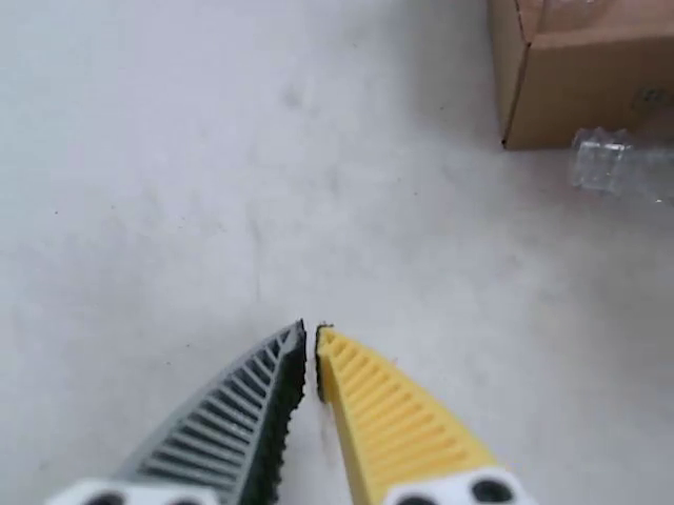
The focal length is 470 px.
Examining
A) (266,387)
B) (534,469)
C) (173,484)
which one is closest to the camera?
(173,484)

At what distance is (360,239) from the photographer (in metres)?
0.18

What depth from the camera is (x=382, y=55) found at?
0.21 meters

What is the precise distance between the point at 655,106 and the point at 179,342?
0.18 m

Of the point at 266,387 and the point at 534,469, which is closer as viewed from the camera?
the point at 266,387

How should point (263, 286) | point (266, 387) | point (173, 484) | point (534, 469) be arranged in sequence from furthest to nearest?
point (263, 286), point (534, 469), point (266, 387), point (173, 484)

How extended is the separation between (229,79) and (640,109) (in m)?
0.17

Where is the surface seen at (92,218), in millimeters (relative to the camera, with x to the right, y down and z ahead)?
(-106, -15, 205)

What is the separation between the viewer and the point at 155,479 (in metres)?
0.08

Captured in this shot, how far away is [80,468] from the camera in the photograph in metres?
0.17

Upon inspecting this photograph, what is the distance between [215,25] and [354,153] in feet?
0.35

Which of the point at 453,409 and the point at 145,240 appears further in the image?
the point at 145,240

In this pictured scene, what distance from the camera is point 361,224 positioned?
0.18 m

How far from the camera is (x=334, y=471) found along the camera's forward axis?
15.3cm

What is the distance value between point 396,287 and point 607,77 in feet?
0.30

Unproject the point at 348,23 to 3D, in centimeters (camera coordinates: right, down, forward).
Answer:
(0.4, -10.6, 22.1)

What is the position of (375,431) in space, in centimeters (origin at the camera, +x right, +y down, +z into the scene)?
(0.7, 3.5, 9.3)

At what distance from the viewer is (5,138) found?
231 mm

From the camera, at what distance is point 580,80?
143 millimetres

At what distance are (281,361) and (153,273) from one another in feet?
0.33

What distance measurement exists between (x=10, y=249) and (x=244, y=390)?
0.17 metres

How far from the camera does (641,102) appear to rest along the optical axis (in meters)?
0.15

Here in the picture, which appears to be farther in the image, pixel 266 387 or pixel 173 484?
pixel 266 387
